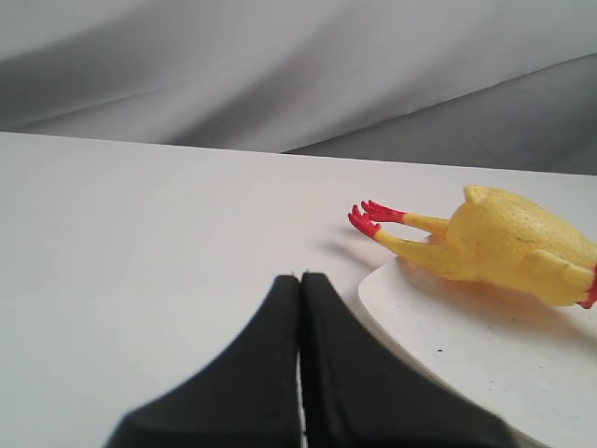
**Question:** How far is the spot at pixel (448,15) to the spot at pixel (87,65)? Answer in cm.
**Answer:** 63.6 cm.

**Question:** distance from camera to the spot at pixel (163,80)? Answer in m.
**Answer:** 0.837 m.

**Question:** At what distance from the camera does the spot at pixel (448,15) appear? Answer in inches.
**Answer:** 30.4 in.

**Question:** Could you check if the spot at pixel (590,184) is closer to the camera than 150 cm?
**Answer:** Yep.

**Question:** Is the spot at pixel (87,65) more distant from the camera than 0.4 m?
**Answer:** Yep.

